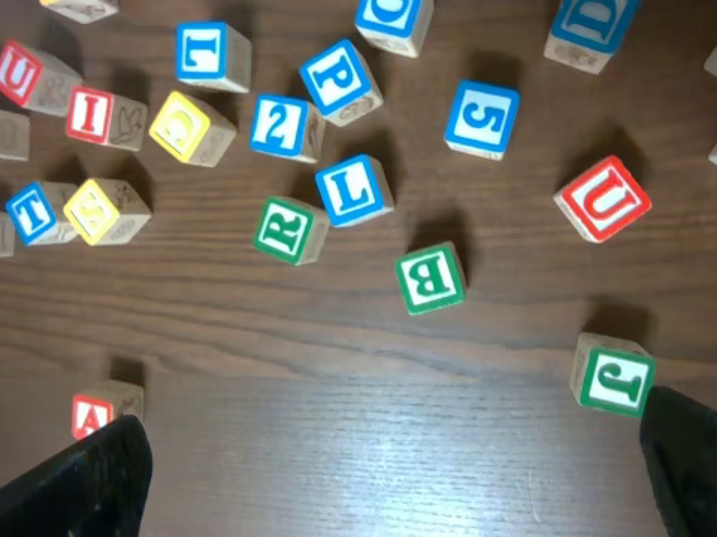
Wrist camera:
Quick one: how much further out is the surface at 188,227 than the surface at 365,200? Reply in plain English.
Answer:
64 mm, approximately.
What's the range from the camera to the surface at 289,333? Reply in plain English.
Answer:
I'd say 301 mm.
How far away does the surface at 528,202 sit from the point where this was shot? Reply in plain English.
Answer:
Close to 257 mm.
Measure the surface at 365,200 to the surface at 188,227, straight line. Reply in plain English.
Answer:
approx 128 mm
